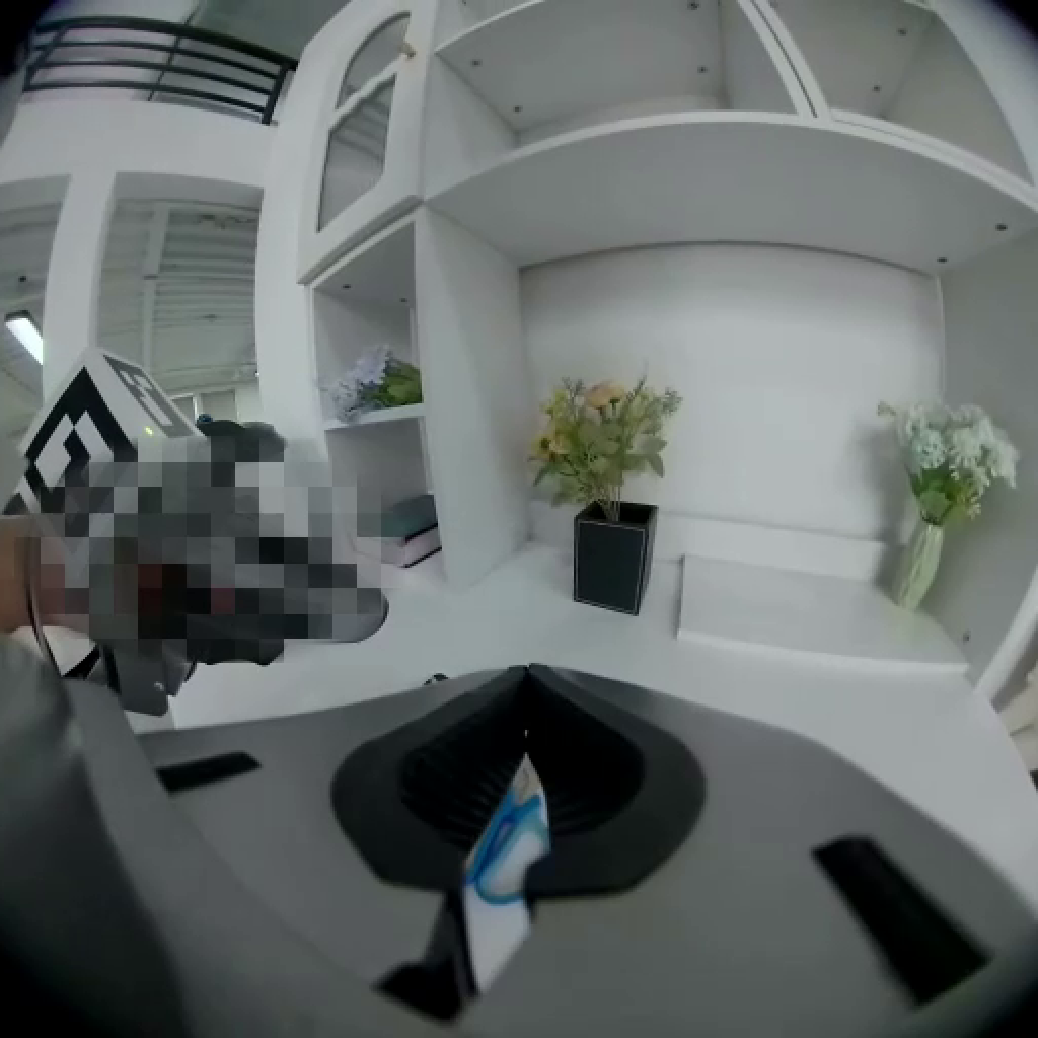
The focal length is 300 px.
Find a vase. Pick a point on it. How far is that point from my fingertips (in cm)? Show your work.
Where the fingertips would meet: at (510, 663), depth ≈ 10.7 cm
Vase: at (611, 552), depth ≈ 34.8 cm
Forward = object depth - fingertip depth = 34.8 - 10.7 = 24.1 cm
Right of the fingertips ≈ 10.3 cm
Down from the fingertips ≈ -1.5 cm
Straight-line distance = sqrt(forward^2 + right^2 + down^2) = sqrt(24.1^2 + 10.3^2 + (-1.5)^2) = 26.3 cm
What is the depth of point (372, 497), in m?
0.566
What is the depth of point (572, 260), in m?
0.415
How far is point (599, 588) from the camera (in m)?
0.372
